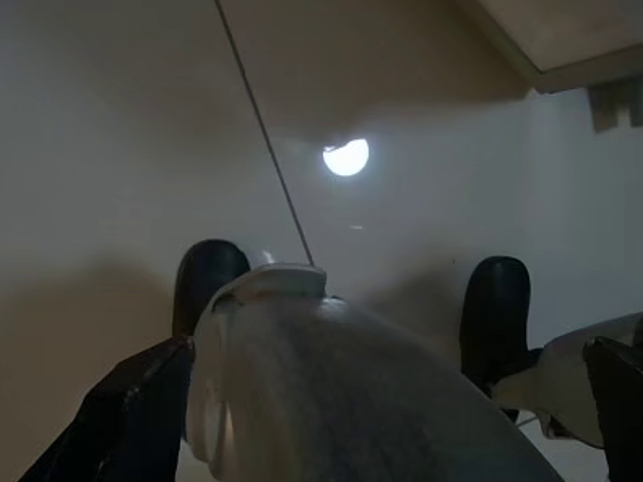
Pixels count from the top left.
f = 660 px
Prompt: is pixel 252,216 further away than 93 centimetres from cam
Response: nope

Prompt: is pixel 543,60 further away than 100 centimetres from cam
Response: nope

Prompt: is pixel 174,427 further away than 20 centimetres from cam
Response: nope

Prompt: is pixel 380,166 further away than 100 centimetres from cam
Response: nope

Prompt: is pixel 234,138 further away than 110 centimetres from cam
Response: nope

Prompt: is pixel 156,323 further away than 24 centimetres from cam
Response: yep

